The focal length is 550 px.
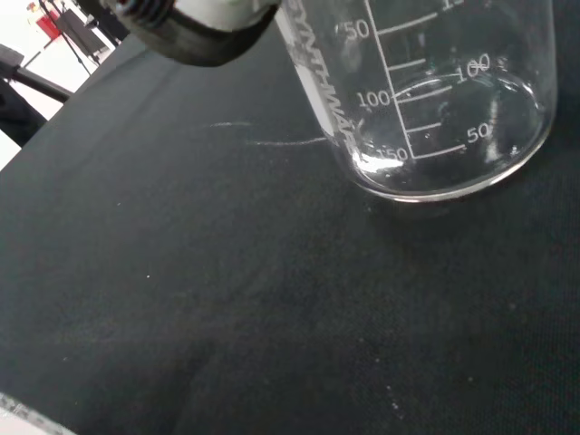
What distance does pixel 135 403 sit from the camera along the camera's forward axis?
0.583 ft

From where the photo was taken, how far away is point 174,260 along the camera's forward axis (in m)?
0.230

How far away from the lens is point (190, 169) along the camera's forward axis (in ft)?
0.950

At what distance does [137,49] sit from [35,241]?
35.3 centimetres

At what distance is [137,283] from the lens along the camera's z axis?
9.24 inches

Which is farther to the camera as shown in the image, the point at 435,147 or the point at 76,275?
the point at 76,275

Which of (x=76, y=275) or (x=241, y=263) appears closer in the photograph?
(x=241, y=263)

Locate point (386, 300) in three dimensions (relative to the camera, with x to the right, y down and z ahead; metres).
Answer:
(0.025, 0.022, 0.146)

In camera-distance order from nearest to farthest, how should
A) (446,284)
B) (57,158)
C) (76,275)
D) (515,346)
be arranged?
(515,346) < (446,284) < (76,275) < (57,158)

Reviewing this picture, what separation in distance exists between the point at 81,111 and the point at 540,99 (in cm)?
51.8

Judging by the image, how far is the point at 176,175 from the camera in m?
0.296

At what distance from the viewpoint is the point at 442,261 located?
144 millimetres

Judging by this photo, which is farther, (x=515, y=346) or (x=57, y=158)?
(x=57, y=158)

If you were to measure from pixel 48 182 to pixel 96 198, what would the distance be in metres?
0.125

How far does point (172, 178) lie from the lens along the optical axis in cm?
29.6

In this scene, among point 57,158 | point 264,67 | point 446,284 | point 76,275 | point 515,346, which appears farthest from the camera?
point 57,158

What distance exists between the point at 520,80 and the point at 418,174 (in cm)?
3.6

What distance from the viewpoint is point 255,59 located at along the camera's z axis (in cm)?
35.7

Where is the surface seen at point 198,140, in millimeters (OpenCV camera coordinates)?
(-54, -44, 314)

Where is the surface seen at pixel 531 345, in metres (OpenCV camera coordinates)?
(0.049, 0.026, 0.114)

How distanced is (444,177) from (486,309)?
4.4 centimetres

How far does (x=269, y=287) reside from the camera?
0.179m

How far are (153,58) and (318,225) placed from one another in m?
0.423
